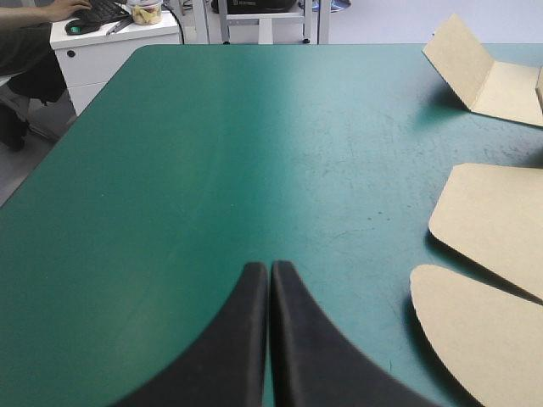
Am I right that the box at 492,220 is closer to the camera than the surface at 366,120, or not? Yes
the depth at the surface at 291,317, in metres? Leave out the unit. 0.09
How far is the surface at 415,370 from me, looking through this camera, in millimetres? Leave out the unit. 284
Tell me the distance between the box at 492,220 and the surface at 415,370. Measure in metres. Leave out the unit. 0.18
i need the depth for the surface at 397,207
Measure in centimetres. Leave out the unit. 41
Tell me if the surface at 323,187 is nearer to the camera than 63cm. Yes
